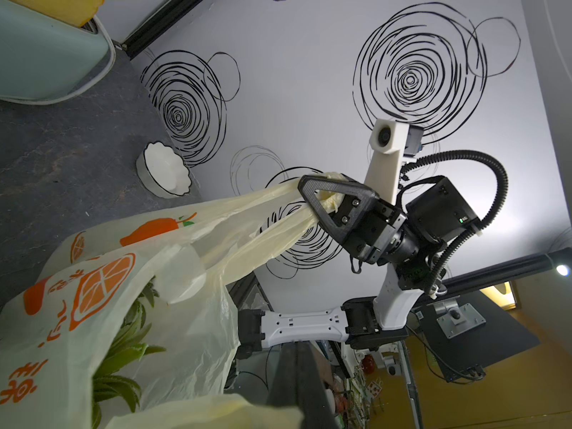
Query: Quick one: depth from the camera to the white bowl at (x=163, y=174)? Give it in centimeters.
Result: 64.3 centimeters
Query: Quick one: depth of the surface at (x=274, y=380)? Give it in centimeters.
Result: 7.2 centimeters
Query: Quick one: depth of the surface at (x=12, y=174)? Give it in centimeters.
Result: 37.7 centimeters
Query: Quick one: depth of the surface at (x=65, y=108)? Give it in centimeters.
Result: 48.7 centimeters
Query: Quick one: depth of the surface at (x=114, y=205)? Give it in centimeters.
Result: 50.4 centimeters
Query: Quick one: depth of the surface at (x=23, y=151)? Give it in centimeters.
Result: 39.9 centimeters
